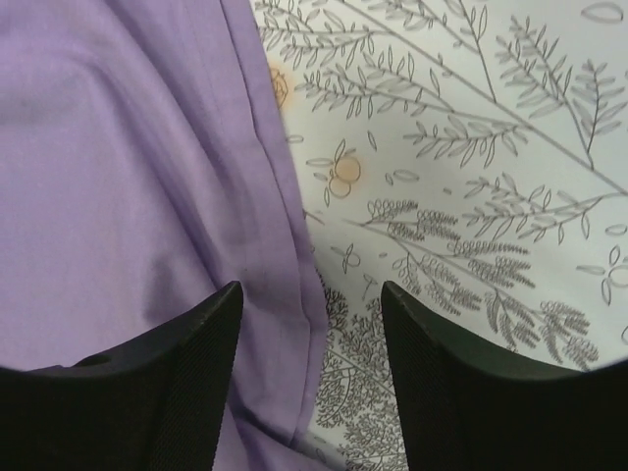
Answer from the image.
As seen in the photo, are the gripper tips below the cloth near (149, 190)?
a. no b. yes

b

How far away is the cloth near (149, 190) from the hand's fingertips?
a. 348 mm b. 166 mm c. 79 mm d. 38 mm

c

